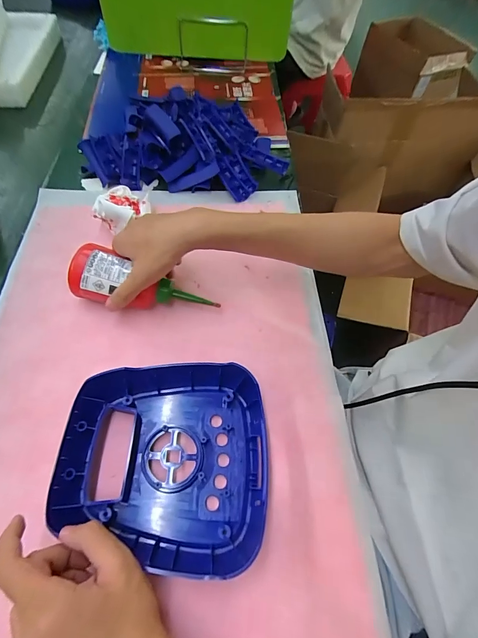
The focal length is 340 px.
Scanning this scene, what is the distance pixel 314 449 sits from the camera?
13.85 inches

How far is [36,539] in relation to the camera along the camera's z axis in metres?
0.278

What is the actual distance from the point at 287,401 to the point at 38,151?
0.582 metres

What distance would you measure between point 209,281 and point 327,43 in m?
1.206

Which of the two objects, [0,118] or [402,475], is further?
[0,118]

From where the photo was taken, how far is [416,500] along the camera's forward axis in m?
0.371

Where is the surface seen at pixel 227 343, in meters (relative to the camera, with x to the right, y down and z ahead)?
(-0.014, 0.028, 0.400)

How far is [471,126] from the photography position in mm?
1075

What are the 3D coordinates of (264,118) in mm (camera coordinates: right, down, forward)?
(47, -381, 633)

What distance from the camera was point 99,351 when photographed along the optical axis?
377mm

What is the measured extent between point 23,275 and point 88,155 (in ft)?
0.740

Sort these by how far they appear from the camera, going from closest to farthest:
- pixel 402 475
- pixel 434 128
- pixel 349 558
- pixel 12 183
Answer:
pixel 349 558 < pixel 402 475 < pixel 12 183 < pixel 434 128

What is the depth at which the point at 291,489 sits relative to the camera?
32.7 cm

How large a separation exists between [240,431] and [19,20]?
997 mm

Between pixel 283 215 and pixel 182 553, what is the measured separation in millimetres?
324

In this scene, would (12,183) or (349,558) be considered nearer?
(349,558)

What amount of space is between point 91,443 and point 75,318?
0.479ft

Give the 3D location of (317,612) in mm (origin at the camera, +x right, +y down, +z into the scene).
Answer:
(60, 230, 284)

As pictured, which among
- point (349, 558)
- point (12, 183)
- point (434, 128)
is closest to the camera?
point (349, 558)

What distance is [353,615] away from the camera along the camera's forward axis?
0.288 meters

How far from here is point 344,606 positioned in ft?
0.951

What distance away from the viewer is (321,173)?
1.167m

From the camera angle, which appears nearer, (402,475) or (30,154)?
(402,475)
